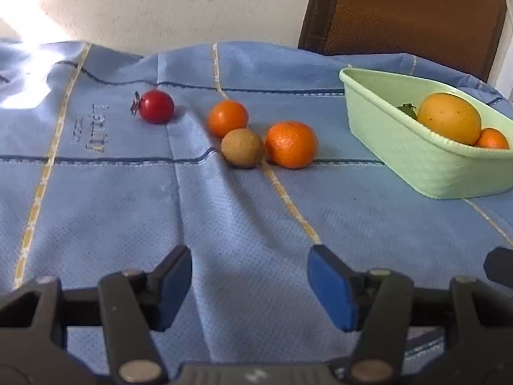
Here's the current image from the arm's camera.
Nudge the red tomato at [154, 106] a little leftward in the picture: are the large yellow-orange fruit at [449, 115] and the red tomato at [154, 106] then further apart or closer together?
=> Further apart
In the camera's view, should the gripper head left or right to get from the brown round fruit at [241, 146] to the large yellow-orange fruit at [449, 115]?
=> Right
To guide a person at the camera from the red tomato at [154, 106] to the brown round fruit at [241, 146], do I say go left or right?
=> Right
